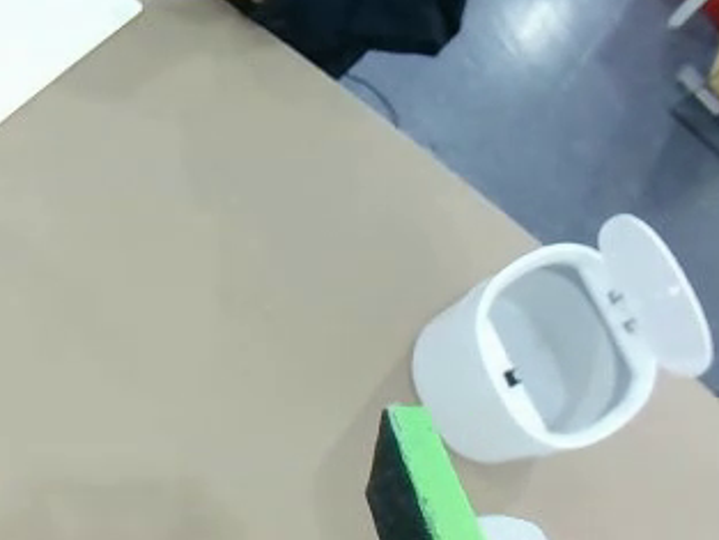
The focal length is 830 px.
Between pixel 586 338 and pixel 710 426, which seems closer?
pixel 586 338

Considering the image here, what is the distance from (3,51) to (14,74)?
0.03 m

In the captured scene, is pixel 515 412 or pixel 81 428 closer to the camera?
pixel 515 412

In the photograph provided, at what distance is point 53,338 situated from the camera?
23.52 inches

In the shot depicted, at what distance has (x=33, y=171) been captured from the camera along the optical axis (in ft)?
2.06

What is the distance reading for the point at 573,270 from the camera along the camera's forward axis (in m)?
0.59

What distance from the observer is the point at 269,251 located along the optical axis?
0.66 metres

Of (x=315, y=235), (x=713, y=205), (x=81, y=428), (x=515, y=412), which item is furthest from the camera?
(x=713, y=205)

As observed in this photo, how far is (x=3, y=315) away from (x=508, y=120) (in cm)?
144.3

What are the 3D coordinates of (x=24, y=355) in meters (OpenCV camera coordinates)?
(-0.248, 0.066, 0.588)

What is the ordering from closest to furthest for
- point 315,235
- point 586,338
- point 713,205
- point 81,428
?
point 81,428 → point 586,338 → point 315,235 → point 713,205

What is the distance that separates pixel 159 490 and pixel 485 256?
1.085 ft

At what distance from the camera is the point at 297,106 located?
70.7 cm

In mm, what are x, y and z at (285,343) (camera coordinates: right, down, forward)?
(-56, 57, 645)

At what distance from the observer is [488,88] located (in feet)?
6.10

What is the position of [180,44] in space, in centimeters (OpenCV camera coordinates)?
(-15.2, -19.5, 69.5)

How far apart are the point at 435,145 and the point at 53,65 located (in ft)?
3.91

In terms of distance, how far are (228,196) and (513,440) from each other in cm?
29.4

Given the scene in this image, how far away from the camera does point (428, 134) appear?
177.5 cm

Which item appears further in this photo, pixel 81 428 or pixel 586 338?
pixel 586 338

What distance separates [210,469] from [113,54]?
0.36 m

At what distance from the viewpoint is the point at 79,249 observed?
0.62 metres

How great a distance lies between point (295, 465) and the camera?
62.0 cm
